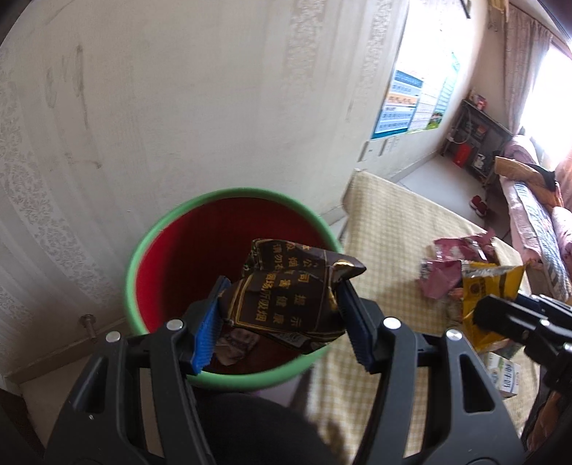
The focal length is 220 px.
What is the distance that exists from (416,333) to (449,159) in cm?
275.1

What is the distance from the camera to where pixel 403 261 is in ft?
0.981

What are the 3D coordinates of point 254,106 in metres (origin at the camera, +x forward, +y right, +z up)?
(0.358, -0.057, 0.229)

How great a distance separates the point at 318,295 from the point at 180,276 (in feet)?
0.933

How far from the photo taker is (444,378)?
4.7 cm

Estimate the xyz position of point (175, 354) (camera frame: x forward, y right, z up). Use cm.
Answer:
(5.9, -3.6, -4.0)

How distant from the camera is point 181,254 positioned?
302 millimetres

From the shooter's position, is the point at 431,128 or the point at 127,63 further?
the point at 431,128

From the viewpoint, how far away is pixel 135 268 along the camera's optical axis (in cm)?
20.3

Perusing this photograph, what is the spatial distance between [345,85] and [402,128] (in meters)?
0.600

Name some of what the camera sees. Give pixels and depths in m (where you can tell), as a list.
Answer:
- small carton (504, 374)
- wall (177, 105): 0.266 m
- crumpled dark brown wrapper (289, 290): 0.098 m

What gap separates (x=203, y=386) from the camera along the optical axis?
0.138 m

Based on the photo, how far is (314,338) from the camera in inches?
3.80

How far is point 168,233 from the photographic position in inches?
10.45

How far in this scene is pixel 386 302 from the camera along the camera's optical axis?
253 mm

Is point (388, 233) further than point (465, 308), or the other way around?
point (388, 233)

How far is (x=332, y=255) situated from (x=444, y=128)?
2283 millimetres

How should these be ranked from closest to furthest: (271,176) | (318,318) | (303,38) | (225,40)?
(318,318)
(225,40)
(303,38)
(271,176)
